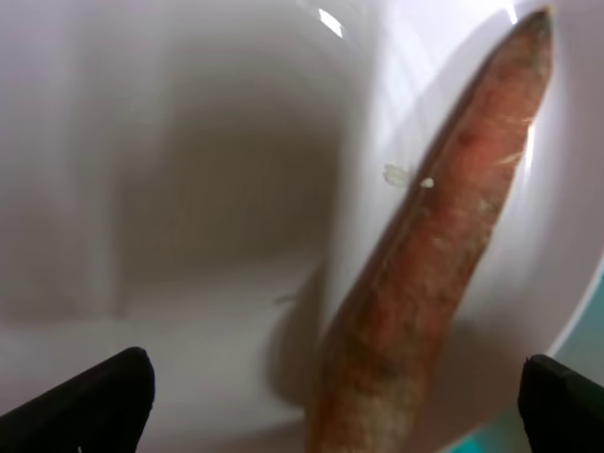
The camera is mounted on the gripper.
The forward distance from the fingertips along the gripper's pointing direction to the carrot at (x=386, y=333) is 0.3 in.
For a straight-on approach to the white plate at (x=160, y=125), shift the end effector 1.7 in to the left and 2.0 in up.
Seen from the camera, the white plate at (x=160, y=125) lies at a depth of 3.9 in.
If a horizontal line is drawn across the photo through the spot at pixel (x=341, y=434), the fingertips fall above it.
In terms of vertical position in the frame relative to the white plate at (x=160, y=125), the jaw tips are further down.
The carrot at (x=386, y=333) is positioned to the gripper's right.
